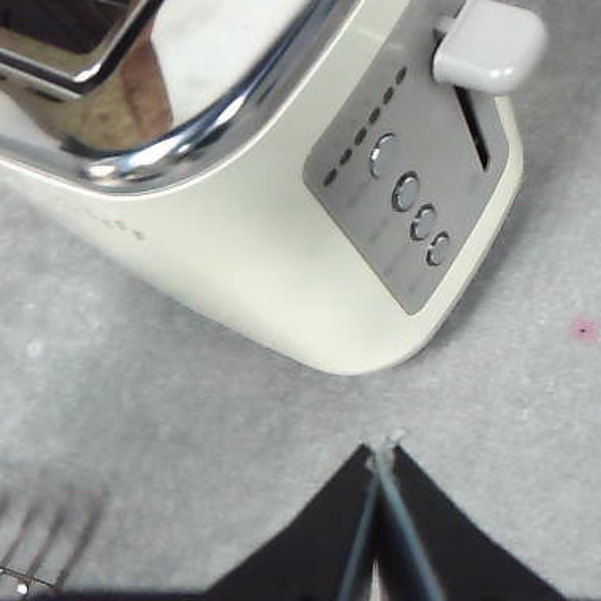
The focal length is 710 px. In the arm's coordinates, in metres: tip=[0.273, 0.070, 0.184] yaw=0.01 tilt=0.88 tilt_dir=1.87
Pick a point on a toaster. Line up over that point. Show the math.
Toaster: at (272, 124)
Spot straight below the gripper: (529, 575)
Offset right in the picture ≈ -0.032 m
Offset up in the picture ≈ 0.088 m
Picture right, in the arm's axes = (cos(yaw), sin(yaw)) = (cos(0.01), sin(0.01)) = (1.000, 0.010)
Picture up, in the arm's axes = (-sin(yaw), cos(yaw)) = (-0.010, 1.000)
Move = offset right * picture right + offset up * picture up = -0.032 * (1.000, 0.010) + 0.088 * (-0.010, 1.000) = (-0.033, 0.088) m
Target = tip + move = (0.273, 0.070) + (-0.033, 0.088) = (0.240, 0.158) m
Distance to move = sqrt((-0.033)^2 + 0.088^2) = 0.094 m
Lined up already (within 0.02 m)? 0.094 >= 0.02, so no
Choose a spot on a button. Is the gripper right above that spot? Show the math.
Button: at (405, 192)
Spot straight below the gripper: (529, 575)
Offset right in the picture ≈ -0.017 m
Offset up in the picture ≈ 0.108 m
Picture right, in the arm's axes = (cos(yaw), sin(yaw)) = (cos(0.01), sin(0.01)) = (1.000, 0.010)
Picture up, in the arm's axes = (-sin(yaw), cos(yaw)) = (-0.010, 1.000)
Move = offset right * picture right + offset up * picture up = -0.017 * (1.000, 0.010) + 0.108 * (-0.010, 1.000) = (-0.018, 0.108) m
Target = tip + move = (0.273, 0.070) + (-0.018, 0.108) = (0.255, 0.178) m
Distance to move = sqrt((-0.018)^2 + 0.108^2) = 0.109 m
Lined up (within 0.02 m)? 0.109 >= 0.02, so no
